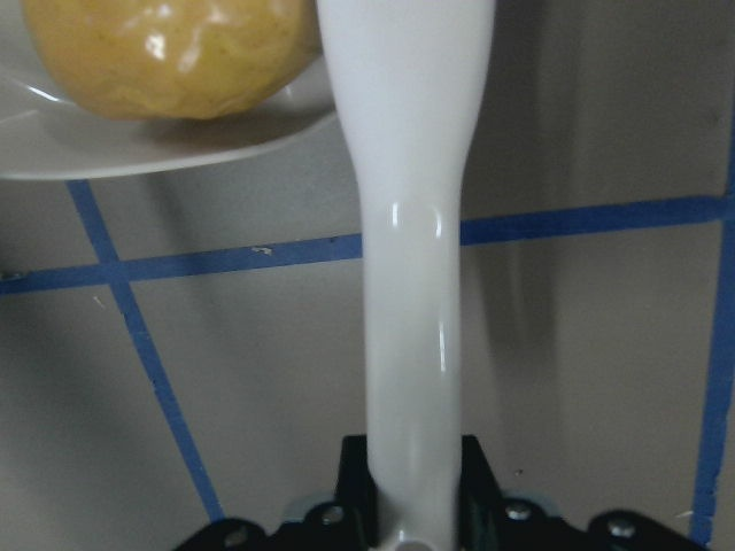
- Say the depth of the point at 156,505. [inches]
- around 11.5 in
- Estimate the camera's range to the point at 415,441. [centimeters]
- around 12.8 cm
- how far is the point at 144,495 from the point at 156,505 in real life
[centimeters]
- around 0.9 cm
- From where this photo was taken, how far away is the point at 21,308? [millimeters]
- around 242 mm
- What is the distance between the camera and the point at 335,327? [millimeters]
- around 221 mm
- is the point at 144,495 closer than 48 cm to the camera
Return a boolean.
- true
